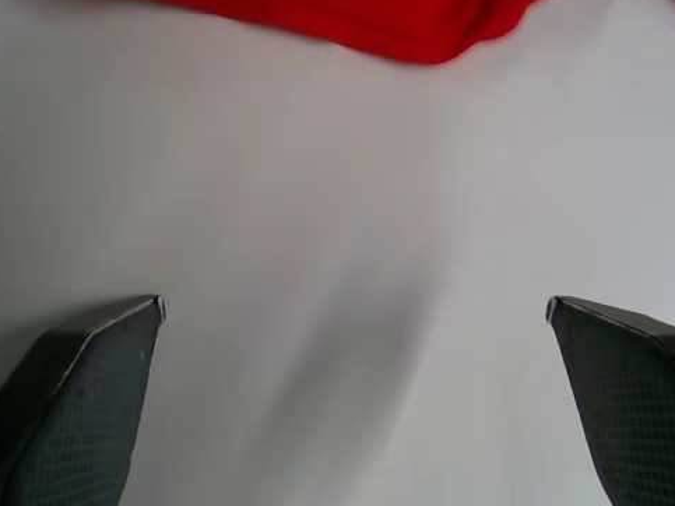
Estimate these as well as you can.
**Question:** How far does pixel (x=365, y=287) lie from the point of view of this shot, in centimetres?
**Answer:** about 12.3 centimetres

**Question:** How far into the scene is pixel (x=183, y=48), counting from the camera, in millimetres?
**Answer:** about 108 millimetres

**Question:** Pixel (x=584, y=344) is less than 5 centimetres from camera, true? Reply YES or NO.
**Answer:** NO

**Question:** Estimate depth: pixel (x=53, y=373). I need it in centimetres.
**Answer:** about 6.4 centimetres

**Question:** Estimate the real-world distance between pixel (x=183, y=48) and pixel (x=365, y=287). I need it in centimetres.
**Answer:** about 6.2 centimetres

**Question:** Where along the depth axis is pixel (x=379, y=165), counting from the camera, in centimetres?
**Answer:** about 13.0 centimetres

